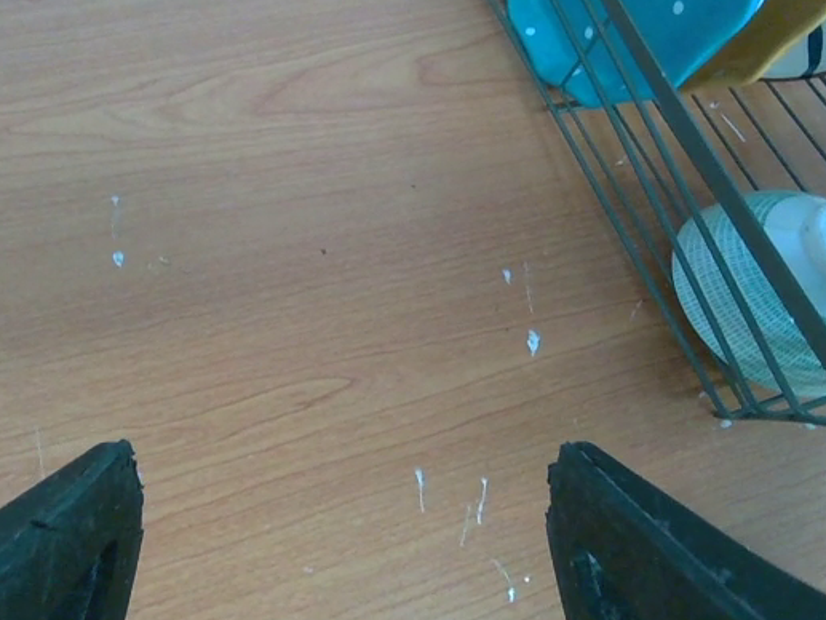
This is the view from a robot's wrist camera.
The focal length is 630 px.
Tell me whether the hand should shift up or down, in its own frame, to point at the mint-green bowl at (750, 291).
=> down
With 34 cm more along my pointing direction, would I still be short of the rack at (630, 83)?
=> No
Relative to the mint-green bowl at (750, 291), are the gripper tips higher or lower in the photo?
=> Lower
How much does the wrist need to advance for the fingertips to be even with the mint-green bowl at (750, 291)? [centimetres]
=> 18.9
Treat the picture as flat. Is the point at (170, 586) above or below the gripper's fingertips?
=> Below
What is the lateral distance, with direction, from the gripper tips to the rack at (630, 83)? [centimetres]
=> 14.1 to the right
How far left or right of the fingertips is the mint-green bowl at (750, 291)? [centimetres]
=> 19.2 to the right
